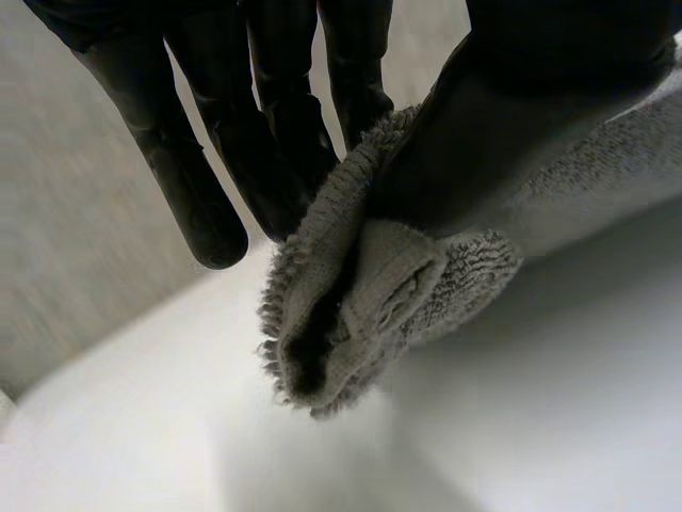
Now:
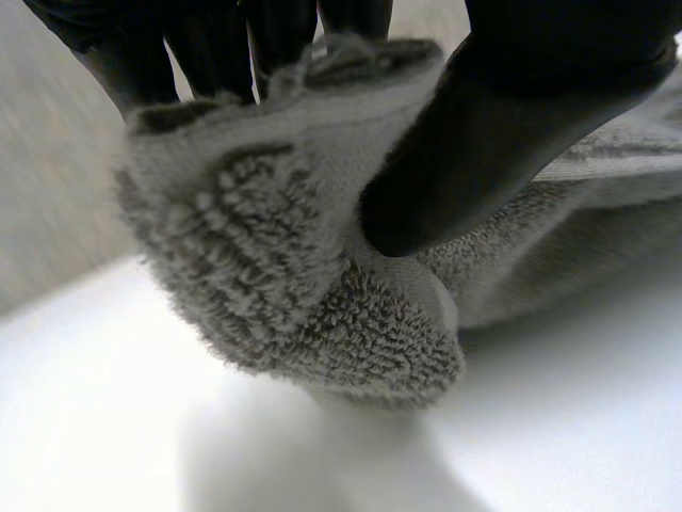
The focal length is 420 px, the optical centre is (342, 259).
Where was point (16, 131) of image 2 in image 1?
[87, 174]
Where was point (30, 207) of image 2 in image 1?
[102, 245]
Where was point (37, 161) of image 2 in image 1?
[107, 200]
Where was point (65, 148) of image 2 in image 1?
[131, 185]
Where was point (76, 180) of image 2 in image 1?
[142, 215]
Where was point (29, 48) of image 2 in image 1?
[96, 94]
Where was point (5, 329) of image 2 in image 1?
[88, 364]
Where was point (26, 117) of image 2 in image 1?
[95, 160]
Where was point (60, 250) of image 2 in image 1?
[131, 284]
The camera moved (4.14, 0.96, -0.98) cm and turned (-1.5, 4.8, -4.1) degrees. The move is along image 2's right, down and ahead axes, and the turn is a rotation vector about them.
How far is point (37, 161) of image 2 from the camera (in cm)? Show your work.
Match in image 1: (107, 200)
Lens distortion: small
With the camera's turn undone = (107, 200) rotated by (1.5, -4.8, 4.1) degrees = (63, 166)
Shift in x = 63 − 37 = 26 px
Pixels from centre = 63 − 342 = -279 px
Depth = (focal length × move right − pixels from centre × move ahead) / shift = (420 × 4.14 − (-279) × (-0.98)) / 26 = (1738.8 − 273.42) / 26 = 1465.38 / 26 = 56.4 cm
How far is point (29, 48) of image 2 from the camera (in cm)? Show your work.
Match in image 1: (96, 94)
Lens distortion: small
With the camera's turn undone = (96, 94) rotated by (1.5, -4.8, 4.1) degrees = (57, 52)
Shift in x = 57 − 29 = 28 px
Pixels from centre = 57 − 342 = -285 px
Depth = (focal length × move right − pixels from centre × move ahead) / shift = (420 × 4.14 − (-285) × (-0.98)) / 28 = (1738.8 − 279.3) / 28 = 1459.5 / 28 = 52.1 cm
